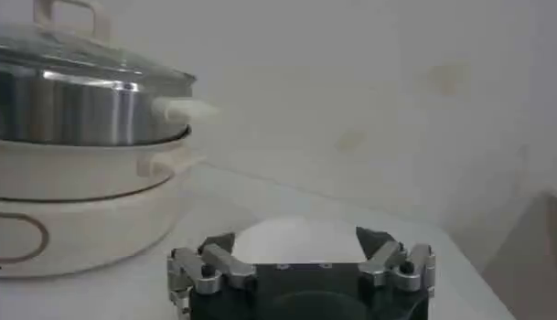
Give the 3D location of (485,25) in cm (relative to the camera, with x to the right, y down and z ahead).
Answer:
(41.8, -27.3, 59.4)

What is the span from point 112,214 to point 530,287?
0.890 meters

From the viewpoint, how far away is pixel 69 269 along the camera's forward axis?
31.1cm

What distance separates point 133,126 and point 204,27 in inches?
18.38

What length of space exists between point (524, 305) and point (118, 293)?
2.879ft

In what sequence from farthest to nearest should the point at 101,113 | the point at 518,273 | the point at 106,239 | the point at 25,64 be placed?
the point at 518,273 → the point at 106,239 → the point at 101,113 → the point at 25,64

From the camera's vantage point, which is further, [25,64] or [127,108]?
[127,108]

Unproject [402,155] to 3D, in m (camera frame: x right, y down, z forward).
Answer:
(0.282, -0.009, 0.671)

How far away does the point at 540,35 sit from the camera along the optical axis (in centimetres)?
58.3

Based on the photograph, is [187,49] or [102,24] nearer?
[102,24]

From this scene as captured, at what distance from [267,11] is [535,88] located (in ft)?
1.917

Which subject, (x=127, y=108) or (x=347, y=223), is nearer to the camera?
(x=127, y=108)

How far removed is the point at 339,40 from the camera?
64.3cm

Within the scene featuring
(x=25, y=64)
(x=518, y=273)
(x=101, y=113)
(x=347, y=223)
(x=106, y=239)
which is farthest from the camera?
(x=518, y=273)

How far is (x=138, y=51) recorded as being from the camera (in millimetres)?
722

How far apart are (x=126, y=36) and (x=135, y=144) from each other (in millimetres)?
541

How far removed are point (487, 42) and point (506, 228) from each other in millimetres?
413

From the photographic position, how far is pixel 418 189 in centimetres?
68.0

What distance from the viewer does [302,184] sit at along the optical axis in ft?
2.360

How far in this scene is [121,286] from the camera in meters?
0.317

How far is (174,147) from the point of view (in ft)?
1.181

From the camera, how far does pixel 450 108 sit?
636 millimetres

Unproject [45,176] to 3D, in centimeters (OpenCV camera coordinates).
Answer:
(-21.4, 1.6, 27.4)
